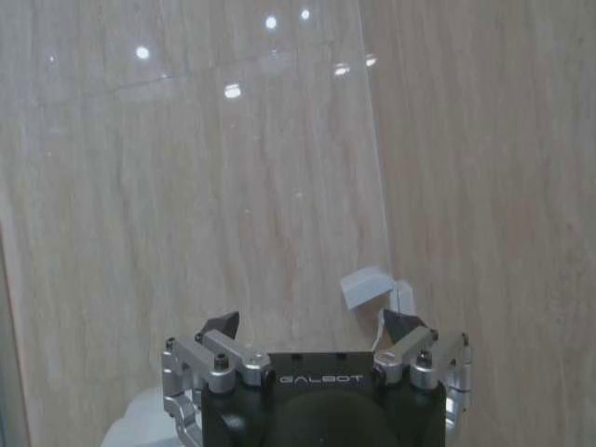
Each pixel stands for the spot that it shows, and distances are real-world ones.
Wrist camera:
Going straight from the spot at x=125, y=108 to the spot at x=58, y=377 covers fifty-eight centimetres.
Going straight from the spot at x=518, y=381 to the spot at x=397, y=167 covers forty-one centimetres.
Going straight from the spot at x=525, y=167 to the spot at x=558, y=85 covers six centimetres.
Looking through the camera, the spot at x=518, y=381 is about thirty-two centimetres away.
Relative to the spot at x=525, y=167, the spot at x=125, y=108 is further back by fifty-three centimetres.
Of the spot at x=397, y=167 and the spot at x=558, y=85, the one nearer the lens is the spot at x=558, y=85.
The picture puts the spot at x=113, y=145 at a depth of eighty-two centimetres.
Seen from the camera, the spot at x=58, y=377 lies at a depth of eighty-one centimetres.
